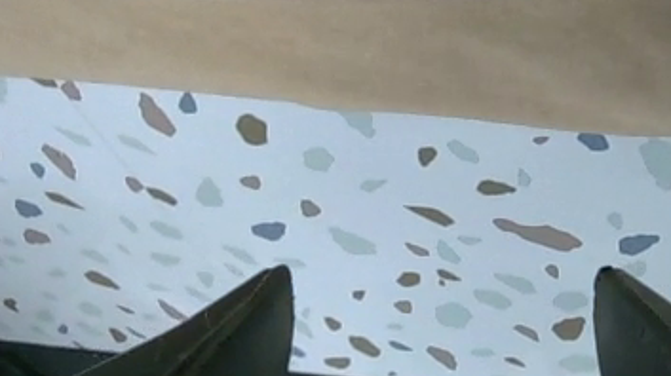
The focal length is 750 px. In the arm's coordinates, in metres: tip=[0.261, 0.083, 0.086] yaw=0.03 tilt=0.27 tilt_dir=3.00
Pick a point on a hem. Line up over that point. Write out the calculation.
Hem: at (662, 82)
Where the gripper would land: (523, 44)
Error right in the picture ≈ 0.038 m
Error up in the picture ≈ -0.005 m
Picture right, in the arm's axes = (cos(yaw), sin(yaw)) = (cos(0.03), sin(0.03)) = (1.000, 0.030)
Picture up, in the arm's axes = (-sin(yaw), cos(yaw)) = (-0.030, 1.000)
Move = error right * picture right + error up * picture up = 0.038 * (1.000, 0.030) + (-0.005) * (-0.030, 1.000) = (0.038, -0.004) m
Goal = tip + move = (0.261, 0.083) + (0.038, -0.004) = (0.299, 0.079) m
Length of the move = sqrt(0.038^2 + (-0.004)^2) = 0.038 m
Lined up to begin with (within 0.02 m)? 0.038 >= 0.02, so no
